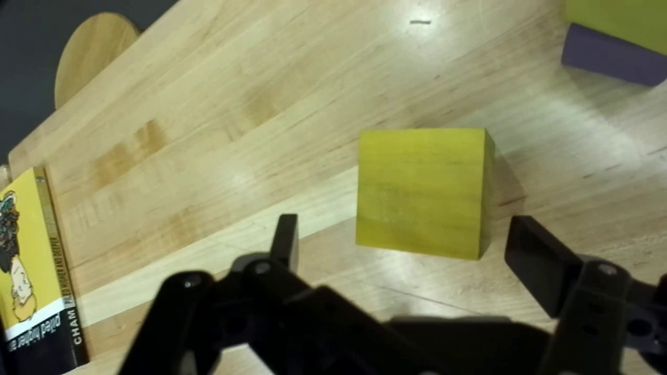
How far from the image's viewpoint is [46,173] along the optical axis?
1.260ft

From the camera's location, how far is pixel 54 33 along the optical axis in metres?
2.301

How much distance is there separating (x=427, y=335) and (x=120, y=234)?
315mm

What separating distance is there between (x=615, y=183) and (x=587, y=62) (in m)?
0.054

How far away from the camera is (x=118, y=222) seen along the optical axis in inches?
12.96

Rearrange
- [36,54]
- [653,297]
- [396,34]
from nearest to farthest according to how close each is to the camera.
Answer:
[653,297], [396,34], [36,54]

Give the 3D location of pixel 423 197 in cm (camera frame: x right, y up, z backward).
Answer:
(3.6, -0.4, -15.3)

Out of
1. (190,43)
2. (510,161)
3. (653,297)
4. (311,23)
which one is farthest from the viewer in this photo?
(190,43)

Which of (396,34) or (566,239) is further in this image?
(396,34)

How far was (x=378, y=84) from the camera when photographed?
0.719ft

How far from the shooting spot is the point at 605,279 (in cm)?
10.9

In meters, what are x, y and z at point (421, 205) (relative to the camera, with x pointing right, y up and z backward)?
(0.035, -0.007, -0.153)

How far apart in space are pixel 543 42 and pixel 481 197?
9.2cm

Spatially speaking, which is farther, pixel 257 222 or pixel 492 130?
pixel 257 222

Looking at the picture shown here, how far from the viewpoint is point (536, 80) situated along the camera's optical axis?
0.182m

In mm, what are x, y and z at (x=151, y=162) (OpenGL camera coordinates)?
(-148, 21, -311)

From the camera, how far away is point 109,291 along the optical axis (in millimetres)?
333

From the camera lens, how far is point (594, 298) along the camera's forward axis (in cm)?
9.3

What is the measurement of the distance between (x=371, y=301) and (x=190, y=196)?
0.159 m

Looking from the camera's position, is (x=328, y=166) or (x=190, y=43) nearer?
(x=328, y=166)

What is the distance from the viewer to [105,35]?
2.890ft

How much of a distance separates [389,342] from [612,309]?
0.056 m

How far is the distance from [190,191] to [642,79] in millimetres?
273
